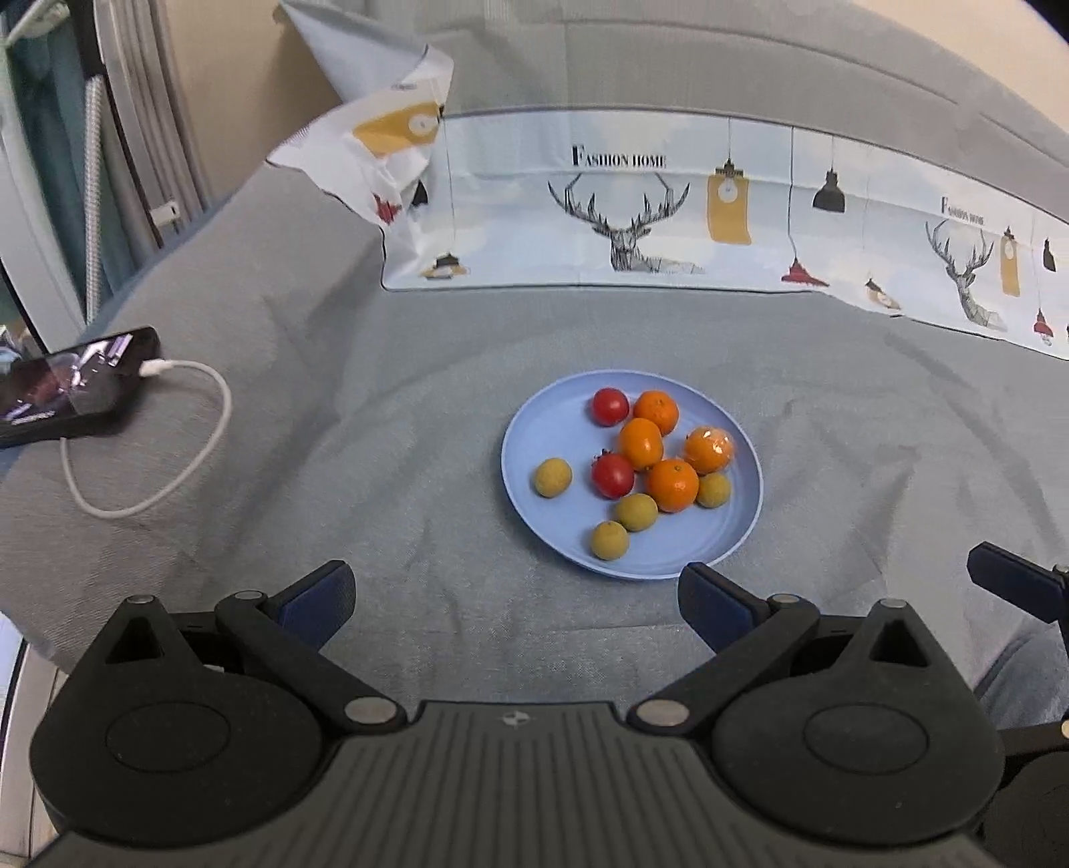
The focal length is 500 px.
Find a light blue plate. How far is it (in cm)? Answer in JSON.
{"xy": [551, 426], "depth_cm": 39.4}
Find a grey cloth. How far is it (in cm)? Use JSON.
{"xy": [903, 441], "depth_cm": 38.0}
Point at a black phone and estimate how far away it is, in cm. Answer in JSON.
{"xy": [98, 381], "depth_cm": 20.2}
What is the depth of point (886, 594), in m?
0.281
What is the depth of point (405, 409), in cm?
41.8
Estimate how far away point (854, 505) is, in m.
0.339
